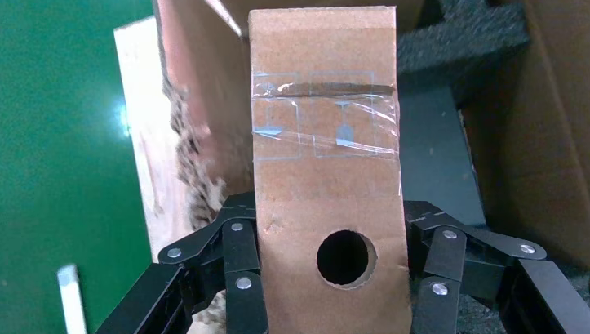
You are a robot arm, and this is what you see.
Measured in 3D, the distance from the spot at column 95, row 245 to the spot at column 24, row 203 is 0.127 metres.
The distance from the camera to the spot at column 84, row 105 comes out to 0.473 metres.
The depth of the spot at column 95, row 245 is 0.466 metres.
The distance between the lens and the spot at column 113, row 182 is 0.462 metres.
In camera coordinates, the spot at column 75, row 72 has a depth of 0.477 metres.
